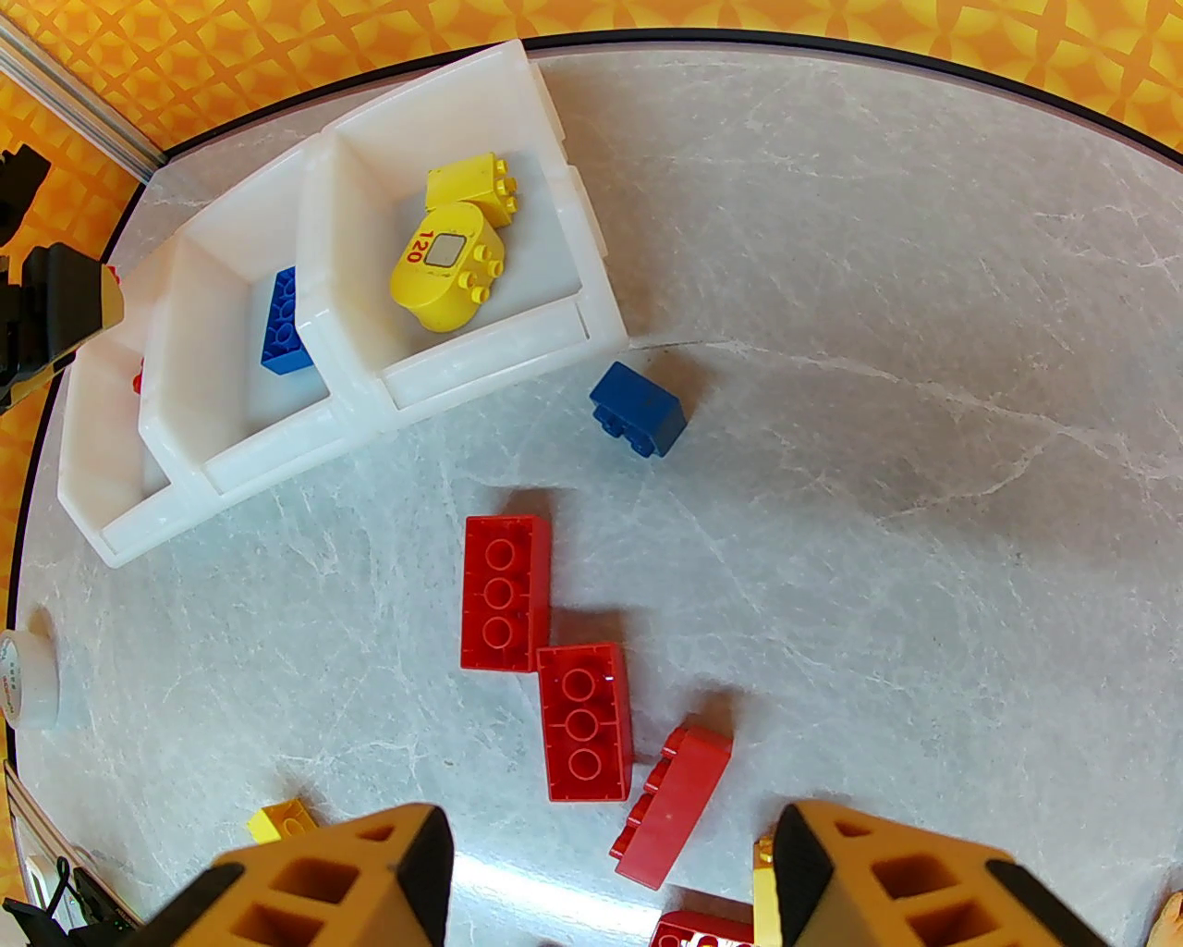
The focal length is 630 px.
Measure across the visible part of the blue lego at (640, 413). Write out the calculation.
Real size ≈ 4.2 cm
Endpoints: (596, 384), (677, 439)
Size in pixels = sqrt((677 - 596)^2 + (439 - 384)^2) = 98 px
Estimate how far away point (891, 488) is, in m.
0.246
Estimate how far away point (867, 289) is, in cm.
26.7
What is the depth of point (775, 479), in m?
0.259
